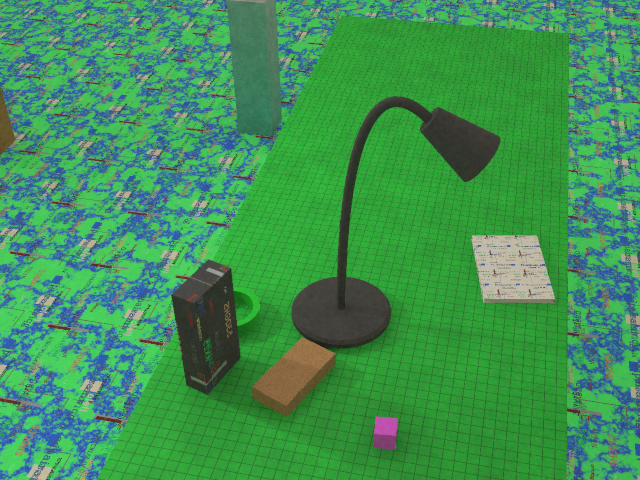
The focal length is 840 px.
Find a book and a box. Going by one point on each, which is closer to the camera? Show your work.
Book: pixel (511, 269), depth: about 143.1 cm
Box: pixel (293, 376), depth: about 122.4 cm
Comparison: 122.4 < 143.1
Closer to the camera: box
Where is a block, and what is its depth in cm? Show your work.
Location: (385, 433)
Edges: (384, 448), (386, 417)
Size in pixels = sqrt((386 - 384)^2 + (448 - 417)^2) = 31 px
Actual size: about 4.2 cm
Distance from the camera = focal length * actual size / size in pixels = 840 * 4.2 / 31 = 113.8 cm
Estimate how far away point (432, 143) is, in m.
1.106
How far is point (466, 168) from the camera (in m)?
1.098
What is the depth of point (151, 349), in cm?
257.1
